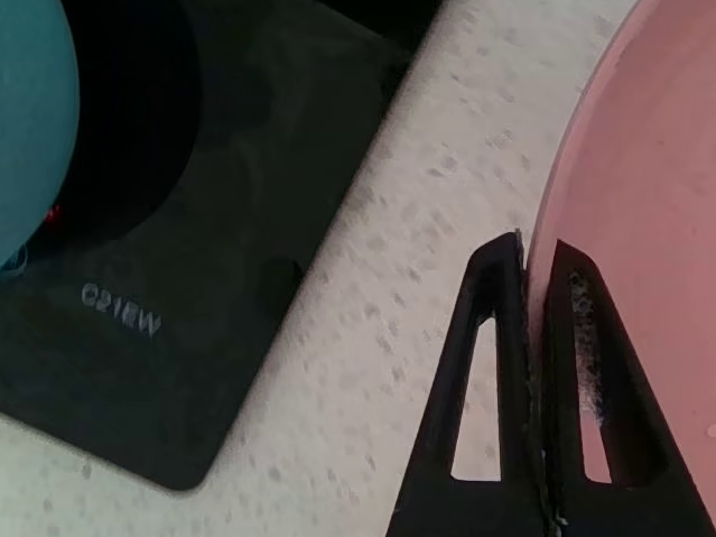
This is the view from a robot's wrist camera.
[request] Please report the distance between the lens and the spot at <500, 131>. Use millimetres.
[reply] About 181 mm
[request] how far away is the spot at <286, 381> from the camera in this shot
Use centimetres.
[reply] About 20.6 cm
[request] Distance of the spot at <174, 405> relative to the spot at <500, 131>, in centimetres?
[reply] About 11.5 cm
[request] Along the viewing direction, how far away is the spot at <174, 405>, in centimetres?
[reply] About 20.6 cm
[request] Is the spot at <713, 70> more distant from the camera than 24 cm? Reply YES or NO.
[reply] NO
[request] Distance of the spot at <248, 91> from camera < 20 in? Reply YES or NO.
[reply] YES
